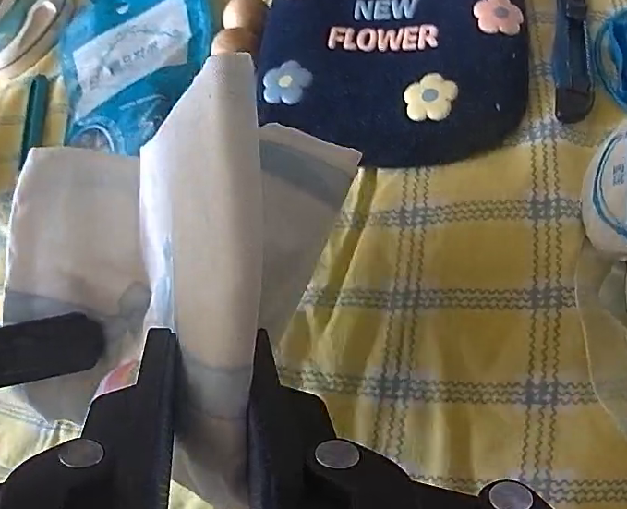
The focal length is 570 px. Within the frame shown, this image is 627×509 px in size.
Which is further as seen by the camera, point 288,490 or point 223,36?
point 223,36

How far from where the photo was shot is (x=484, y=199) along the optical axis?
0.19m

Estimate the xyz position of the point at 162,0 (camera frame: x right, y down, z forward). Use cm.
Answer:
(-8.0, -14.0, 28.3)

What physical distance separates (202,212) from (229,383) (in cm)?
3.5

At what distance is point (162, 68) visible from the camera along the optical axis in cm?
26.1

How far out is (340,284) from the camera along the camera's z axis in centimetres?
19.7

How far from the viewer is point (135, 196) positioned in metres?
0.16

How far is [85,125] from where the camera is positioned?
27.0cm

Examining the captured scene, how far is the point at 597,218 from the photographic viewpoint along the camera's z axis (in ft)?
0.49

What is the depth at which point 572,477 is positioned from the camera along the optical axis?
5.62 inches

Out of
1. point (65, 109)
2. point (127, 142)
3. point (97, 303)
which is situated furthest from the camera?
point (65, 109)

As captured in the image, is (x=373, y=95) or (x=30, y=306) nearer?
(x=30, y=306)

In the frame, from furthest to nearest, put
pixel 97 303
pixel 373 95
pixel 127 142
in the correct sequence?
pixel 127 142 > pixel 373 95 > pixel 97 303

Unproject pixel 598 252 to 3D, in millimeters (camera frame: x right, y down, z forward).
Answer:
(86, 1, 155)

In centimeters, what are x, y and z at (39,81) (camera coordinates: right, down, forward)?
(-17.0, -10.8, 31.5)

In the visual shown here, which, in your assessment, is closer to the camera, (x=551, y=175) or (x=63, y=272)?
(x=63, y=272)

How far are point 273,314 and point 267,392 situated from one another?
3.8cm

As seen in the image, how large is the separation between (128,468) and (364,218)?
141 millimetres

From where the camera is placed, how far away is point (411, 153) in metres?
0.20

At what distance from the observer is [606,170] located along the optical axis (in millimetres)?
152

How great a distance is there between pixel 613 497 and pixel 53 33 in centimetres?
38.8

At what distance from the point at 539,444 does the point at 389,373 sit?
0.176 feet

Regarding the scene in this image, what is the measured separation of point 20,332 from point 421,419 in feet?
0.40
